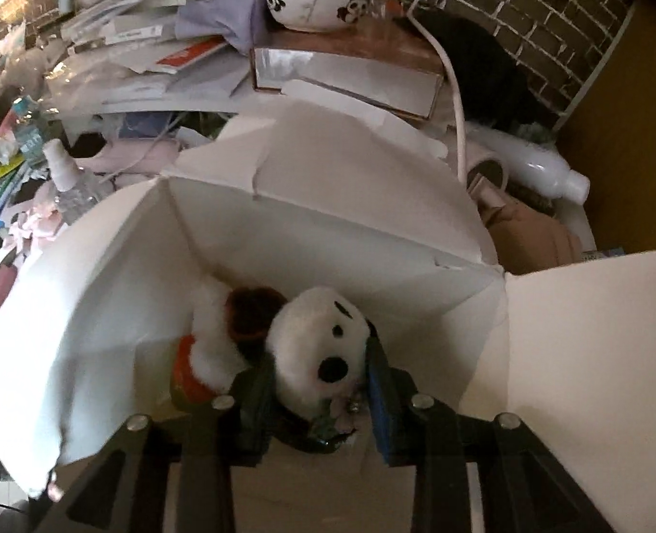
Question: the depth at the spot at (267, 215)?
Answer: 11.3 cm, roughly.

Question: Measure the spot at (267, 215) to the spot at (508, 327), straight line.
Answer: Best guess: 10.3 cm.

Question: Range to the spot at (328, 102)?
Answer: The camera is 21.1 cm from the spot at (328, 102).

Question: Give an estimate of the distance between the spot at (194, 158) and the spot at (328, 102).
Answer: Around 14.2 cm.

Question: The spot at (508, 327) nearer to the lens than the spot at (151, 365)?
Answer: yep

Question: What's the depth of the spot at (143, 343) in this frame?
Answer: The depth is 12.1 cm.

